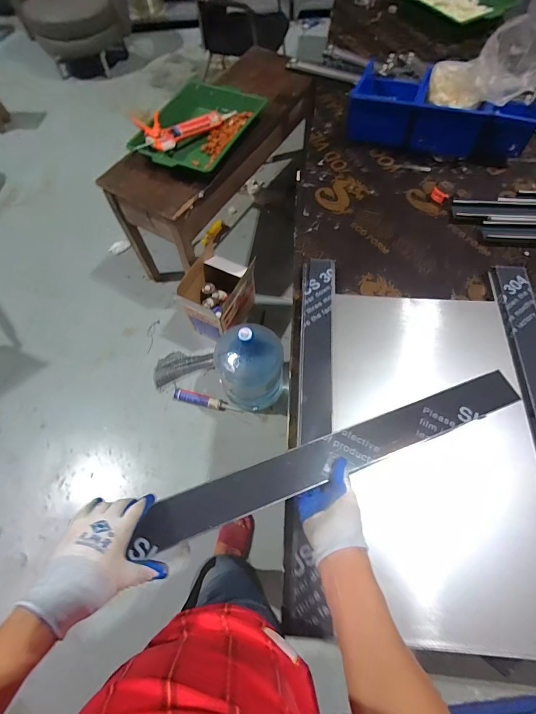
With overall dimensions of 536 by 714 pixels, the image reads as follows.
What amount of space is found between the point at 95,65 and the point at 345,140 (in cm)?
184.3

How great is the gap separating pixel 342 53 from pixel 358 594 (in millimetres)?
1663

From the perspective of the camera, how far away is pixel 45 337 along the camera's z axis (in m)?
1.65

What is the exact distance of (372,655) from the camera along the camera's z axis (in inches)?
15.33

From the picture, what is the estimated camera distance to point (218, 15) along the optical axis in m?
1.80

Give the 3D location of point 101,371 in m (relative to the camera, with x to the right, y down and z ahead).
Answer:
(-0.768, 0.068, 1.604)

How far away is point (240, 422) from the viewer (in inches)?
59.96

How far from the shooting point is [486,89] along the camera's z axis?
967 millimetres

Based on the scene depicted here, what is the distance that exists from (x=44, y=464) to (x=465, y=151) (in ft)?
6.24

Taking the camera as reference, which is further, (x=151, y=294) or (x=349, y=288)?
(x=151, y=294)

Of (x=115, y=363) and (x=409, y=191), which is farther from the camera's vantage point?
(x=115, y=363)

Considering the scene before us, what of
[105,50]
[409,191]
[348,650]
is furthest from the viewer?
[105,50]

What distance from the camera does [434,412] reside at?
65.1 centimetres

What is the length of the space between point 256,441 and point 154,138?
47.98 inches

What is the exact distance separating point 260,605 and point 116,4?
9.200ft

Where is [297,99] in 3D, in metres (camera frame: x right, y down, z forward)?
(0.121, -1.073, 1.452)

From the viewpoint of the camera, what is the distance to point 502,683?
1043mm

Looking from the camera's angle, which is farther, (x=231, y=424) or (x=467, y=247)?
(x=231, y=424)

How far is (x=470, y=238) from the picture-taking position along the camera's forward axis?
0.96m

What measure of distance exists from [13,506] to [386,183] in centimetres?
178.1

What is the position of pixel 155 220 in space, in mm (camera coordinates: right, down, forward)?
(-417, -507, 1290)

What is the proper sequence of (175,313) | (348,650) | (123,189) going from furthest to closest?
(175,313) → (123,189) → (348,650)

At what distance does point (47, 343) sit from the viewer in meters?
1.64
